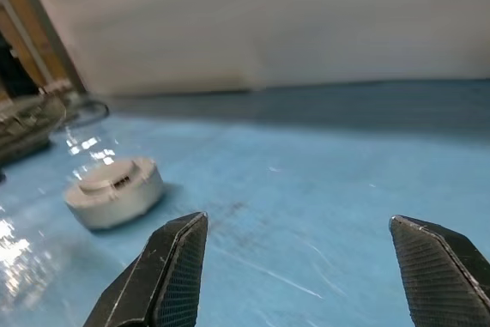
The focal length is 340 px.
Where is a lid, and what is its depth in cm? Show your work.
Position in the image: (111, 176)
Endpoints: (70, 210), (159, 174)
Apparent size = sqrt((159 - 70)^2 + (210 - 174)^2) = 96 px
Actual size: about 9.2 cm
Distance = focal length * actual size / apparent size = 340 * 9.2 / 96 = 32.6 cm
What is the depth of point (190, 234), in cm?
8.6
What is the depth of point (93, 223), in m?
0.337
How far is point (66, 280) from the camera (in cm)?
29.6
